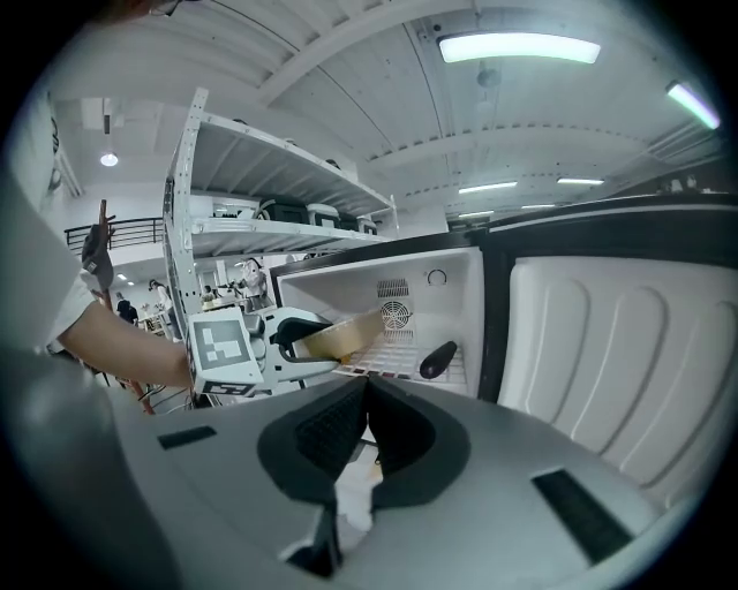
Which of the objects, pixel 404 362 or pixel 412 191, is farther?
pixel 412 191

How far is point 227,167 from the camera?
64.1 cm

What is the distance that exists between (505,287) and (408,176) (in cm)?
389.7

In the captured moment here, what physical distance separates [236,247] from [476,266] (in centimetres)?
109.4

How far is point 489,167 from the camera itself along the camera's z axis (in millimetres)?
2623

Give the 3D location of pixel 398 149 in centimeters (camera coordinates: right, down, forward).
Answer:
(45.7, -217.5, 219.1)

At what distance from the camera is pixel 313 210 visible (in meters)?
1.051

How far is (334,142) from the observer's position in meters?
1.860

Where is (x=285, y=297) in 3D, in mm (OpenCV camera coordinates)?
(-184, 13, 364)

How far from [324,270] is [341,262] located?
0.128 ft

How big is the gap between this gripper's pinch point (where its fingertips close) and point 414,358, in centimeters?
33.6

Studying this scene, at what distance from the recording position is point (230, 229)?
0.466 meters

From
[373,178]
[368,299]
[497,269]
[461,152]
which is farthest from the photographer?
[373,178]

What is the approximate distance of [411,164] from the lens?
8.287 feet

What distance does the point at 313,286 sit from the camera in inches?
17.46

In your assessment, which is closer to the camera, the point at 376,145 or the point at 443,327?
the point at 443,327

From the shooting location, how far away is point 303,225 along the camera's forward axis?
757mm

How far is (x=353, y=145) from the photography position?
201.1 cm

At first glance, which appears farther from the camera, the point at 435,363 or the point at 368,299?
the point at 368,299

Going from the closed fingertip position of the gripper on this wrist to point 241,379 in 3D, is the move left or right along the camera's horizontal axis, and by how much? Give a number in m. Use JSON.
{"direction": "left", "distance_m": 0.119}

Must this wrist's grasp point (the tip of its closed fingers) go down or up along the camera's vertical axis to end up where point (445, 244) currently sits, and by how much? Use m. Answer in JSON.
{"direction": "up", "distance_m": 0.115}

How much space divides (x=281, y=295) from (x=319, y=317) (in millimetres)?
144

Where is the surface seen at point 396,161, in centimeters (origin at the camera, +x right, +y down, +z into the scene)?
(44.0, -206.3, 236.3)

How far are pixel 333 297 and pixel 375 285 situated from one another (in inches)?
5.30

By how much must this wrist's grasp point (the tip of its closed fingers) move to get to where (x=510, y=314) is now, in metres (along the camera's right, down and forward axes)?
(0.140, -0.032, 0.029)

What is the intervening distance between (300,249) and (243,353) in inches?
52.39

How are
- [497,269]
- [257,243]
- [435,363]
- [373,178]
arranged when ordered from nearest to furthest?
[497,269] < [435,363] < [257,243] < [373,178]
